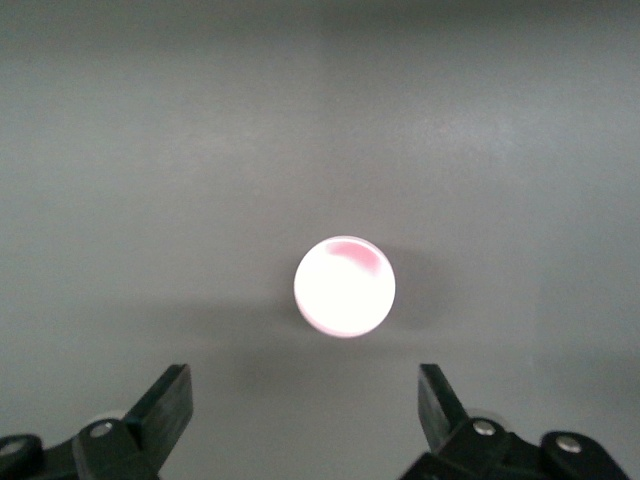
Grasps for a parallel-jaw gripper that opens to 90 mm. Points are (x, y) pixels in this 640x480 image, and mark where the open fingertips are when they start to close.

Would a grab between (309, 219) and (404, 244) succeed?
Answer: No

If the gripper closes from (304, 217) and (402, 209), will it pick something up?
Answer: No

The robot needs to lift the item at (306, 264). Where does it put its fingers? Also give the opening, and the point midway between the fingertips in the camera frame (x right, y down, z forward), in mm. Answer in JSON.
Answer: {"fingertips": [[290, 292], [393, 310]], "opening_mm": 90, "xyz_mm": [16, 51, 333]}

